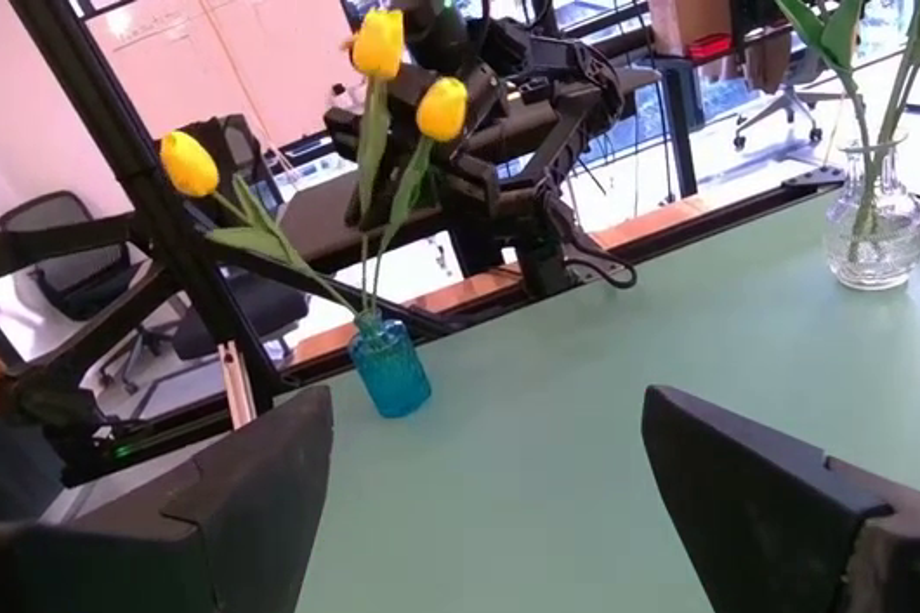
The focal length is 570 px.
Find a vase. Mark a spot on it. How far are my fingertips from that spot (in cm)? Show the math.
Where the fingertips would meet: pixel (501, 409), depth ≈ 10.9 cm
Vase: pixel (391, 369), depth ≈ 56.2 cm
Ahead = object depth - fingertip depth = 56.2 - 10.9 = 45.3 cm
Right of the fingertips ≈ -6.5 cm
Down from the fingertips ≈ 3.7 cm
Total distance = sqrt(ahead^2 + right^2 + down^2) = sqrt(45.3^2 + (-6.5)^2 + 3.7^2) = 45.9 cm
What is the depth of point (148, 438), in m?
0.697
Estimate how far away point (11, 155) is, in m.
2.884
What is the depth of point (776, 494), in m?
0.071
